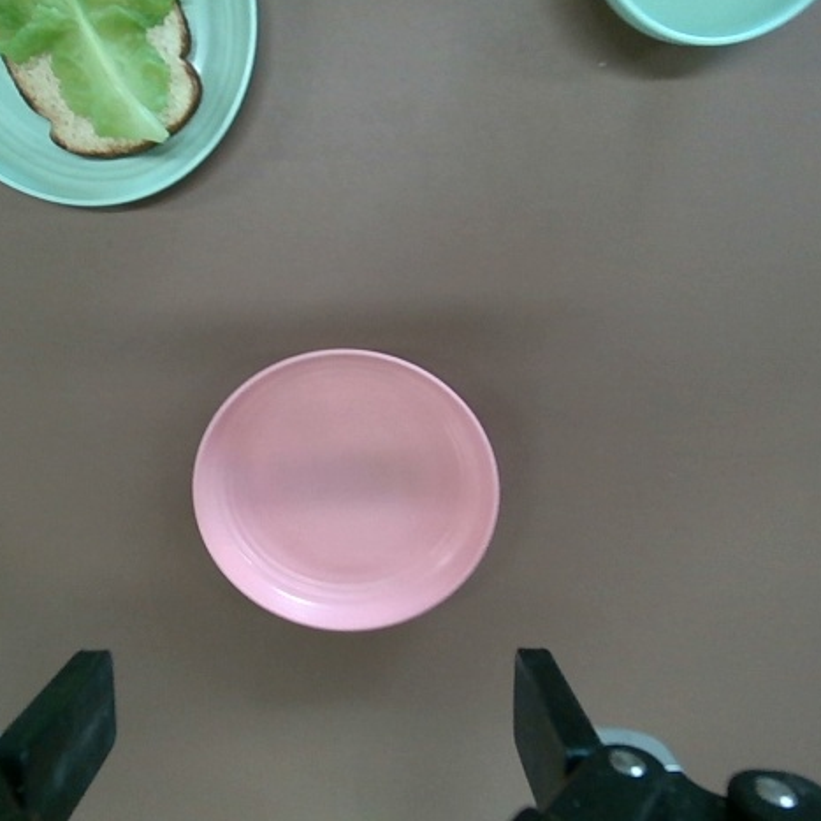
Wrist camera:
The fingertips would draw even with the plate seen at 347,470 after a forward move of 29.8 centimeters.
